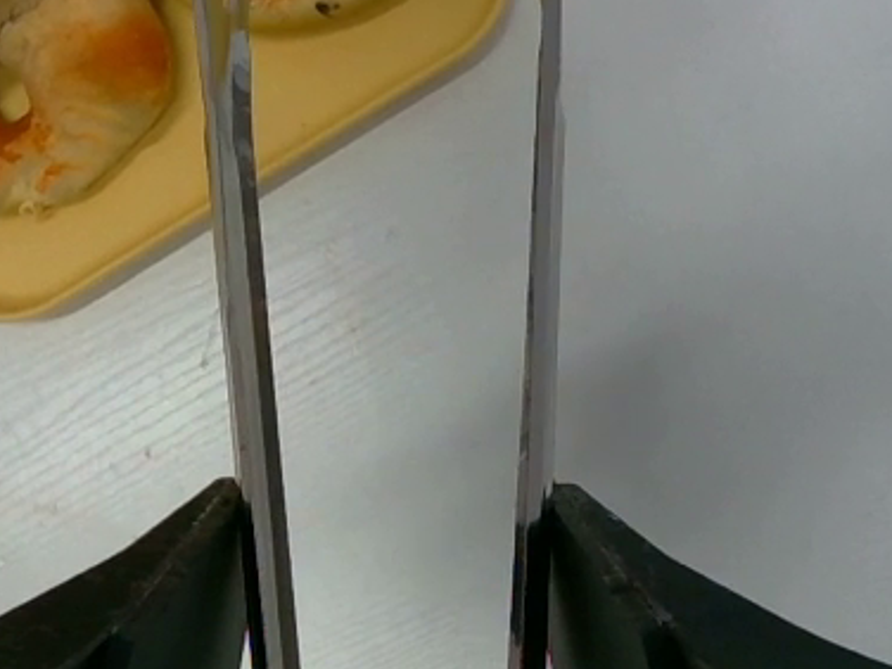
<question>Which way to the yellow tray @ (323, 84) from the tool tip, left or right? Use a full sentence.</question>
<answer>To line up with the yellow tray @ (323, 84), the gripper must shift left.</answer>
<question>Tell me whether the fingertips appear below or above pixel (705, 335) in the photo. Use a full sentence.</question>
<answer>In the photo, the fingertips are below pixel (705, 335).</answer>
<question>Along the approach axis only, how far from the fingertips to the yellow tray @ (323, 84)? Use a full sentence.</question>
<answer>The approach depth from the fingertips to the yellow tray @ (323, 84) is about 18.7 cm.</answer>
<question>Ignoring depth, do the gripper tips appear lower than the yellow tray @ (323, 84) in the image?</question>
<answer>Yes.</answer>
